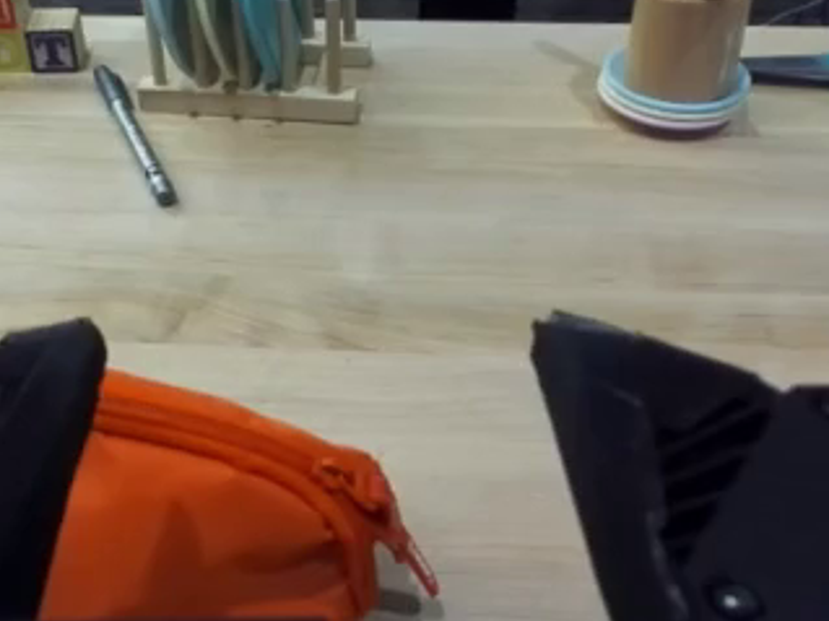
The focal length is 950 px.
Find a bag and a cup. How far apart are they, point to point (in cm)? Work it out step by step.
Bag: pixel (229, 515), depth ≈ 25.0 cm
Cup: pixel (684, 27), depth ≈ 49.0 cm
Gap across the image ≈ 28.6 cm
Depth gap = 49.0 − 25.0 = 24.0 cm
Straight-line distance = √(gap across the image² + depth gap²) = √(28.6² + 24.0²) = 37.3 cm
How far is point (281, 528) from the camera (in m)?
0.253
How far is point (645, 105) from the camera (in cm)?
51.9
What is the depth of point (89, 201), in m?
0.485
